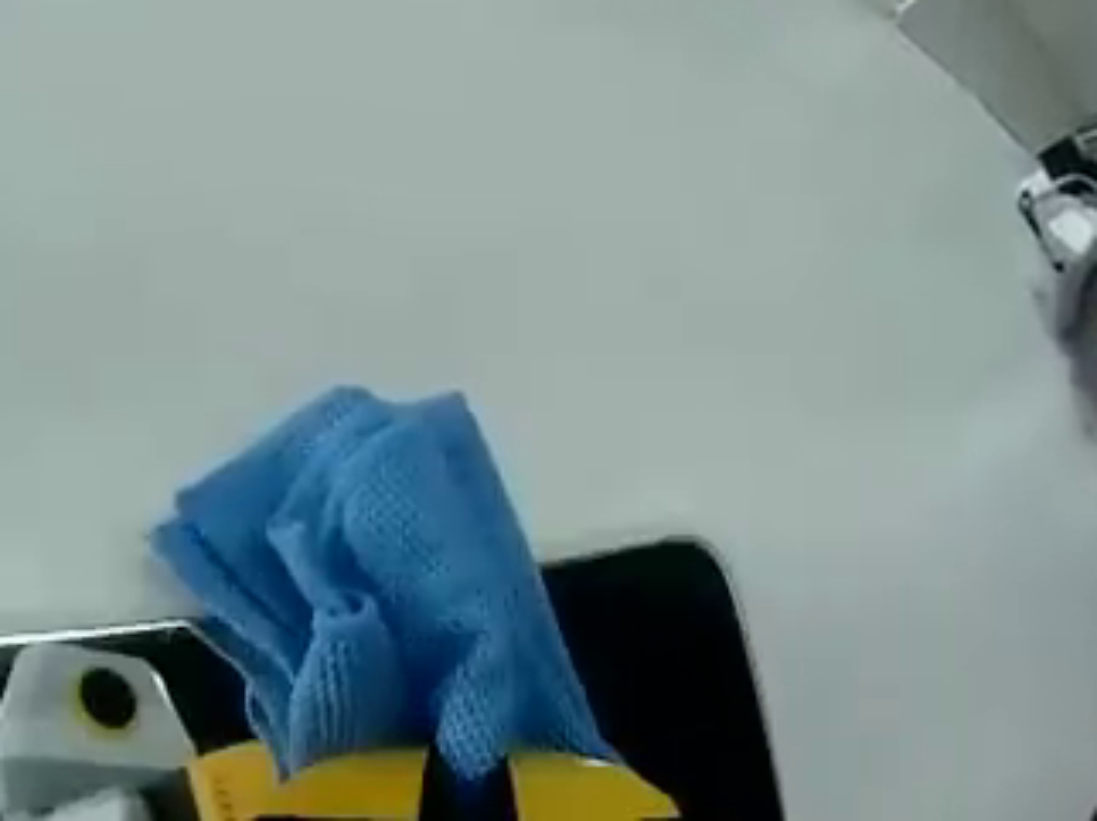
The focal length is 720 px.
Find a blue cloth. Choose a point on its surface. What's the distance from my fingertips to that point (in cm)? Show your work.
Where the fingertips would meet: pixel (439, 732), depth ≈ 12.4 cm
Blue cloth: pixel (373, 577), depth ≈ 12.1 cm
Forward = object depth - fingertip depth = 12.1 - 12.4 = -0.3 cm
Right of the fingertips ≈ -1.1 cm
Down from the fingertips ≈ -2.9 cm
Total distance = √(forward² + right² + down²) = √((-0.3)² + (-1.1)² + (-2.9)²) = 3.1 cm
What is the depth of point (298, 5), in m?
0.196
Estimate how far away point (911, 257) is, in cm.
35.8
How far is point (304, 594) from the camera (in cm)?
12.3
